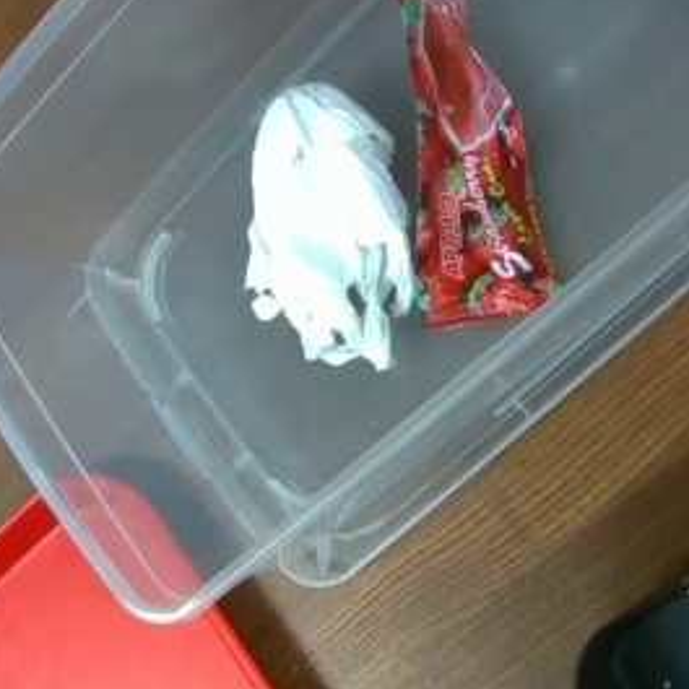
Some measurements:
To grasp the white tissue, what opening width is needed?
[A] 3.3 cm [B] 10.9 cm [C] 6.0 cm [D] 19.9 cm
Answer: C
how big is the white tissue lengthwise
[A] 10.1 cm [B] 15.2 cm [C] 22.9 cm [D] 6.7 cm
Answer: A
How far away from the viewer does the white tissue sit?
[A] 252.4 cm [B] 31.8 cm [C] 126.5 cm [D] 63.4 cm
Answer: B
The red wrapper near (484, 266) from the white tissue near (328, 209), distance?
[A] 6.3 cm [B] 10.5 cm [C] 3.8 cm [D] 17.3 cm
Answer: A
